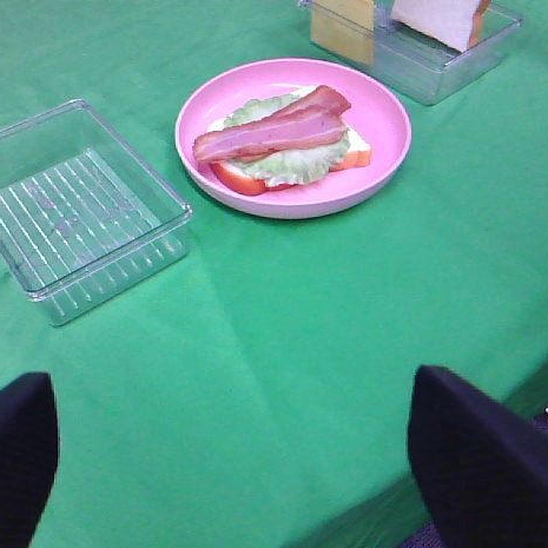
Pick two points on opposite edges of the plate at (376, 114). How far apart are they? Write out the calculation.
Real size: about 20.6 cm
Edges: (176, 138), (410, 138)
Apparent size = 410 - 176 = 234 px
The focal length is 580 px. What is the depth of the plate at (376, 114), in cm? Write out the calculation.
Depth = focal length * real size / apparent size = 580 * 20.6 / 234 = 51.1 cm
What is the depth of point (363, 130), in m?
0.55
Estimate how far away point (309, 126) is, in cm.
51.7
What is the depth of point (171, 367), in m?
0.41
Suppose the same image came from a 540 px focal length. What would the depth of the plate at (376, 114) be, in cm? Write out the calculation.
Depth = focal length * real size / apparent size = 540 * 20.6 / 234 = 47.5 cm
